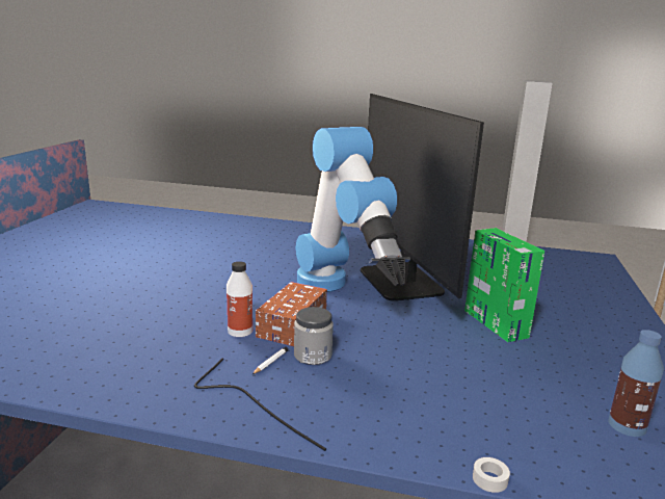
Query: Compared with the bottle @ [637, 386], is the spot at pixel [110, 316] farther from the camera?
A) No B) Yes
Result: B) Yes
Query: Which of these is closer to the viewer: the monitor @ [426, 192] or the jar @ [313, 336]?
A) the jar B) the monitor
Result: A) the jar
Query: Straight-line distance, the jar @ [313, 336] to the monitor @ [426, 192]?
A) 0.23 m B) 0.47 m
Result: B) 0.47 m
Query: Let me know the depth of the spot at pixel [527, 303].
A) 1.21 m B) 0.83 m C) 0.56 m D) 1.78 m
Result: A) 1.21 m
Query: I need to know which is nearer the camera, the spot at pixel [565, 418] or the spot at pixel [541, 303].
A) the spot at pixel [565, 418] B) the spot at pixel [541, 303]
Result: A) the spot at pixel [565, 418]
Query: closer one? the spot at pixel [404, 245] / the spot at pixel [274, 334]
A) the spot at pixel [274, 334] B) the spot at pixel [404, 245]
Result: A) the spot at pixel [274, 334]
